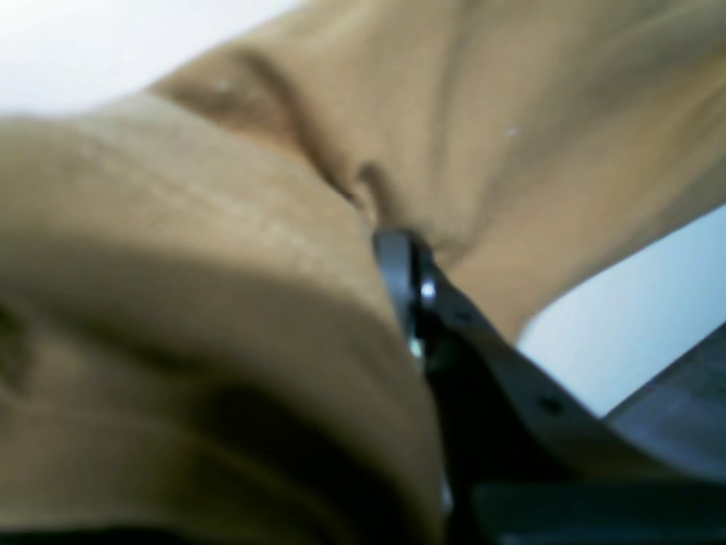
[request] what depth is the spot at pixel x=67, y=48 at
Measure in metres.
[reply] 0.091 metres.
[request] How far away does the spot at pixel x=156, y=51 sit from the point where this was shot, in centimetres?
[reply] 9.5 centimetres.
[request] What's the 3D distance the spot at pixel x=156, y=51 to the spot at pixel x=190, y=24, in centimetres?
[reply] 1.1 centimetres.
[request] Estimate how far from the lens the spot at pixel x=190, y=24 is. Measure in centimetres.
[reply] 9.9 centimetres.
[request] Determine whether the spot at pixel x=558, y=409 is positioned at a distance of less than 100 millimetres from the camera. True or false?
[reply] True.
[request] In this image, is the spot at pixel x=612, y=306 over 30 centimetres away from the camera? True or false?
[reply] False.
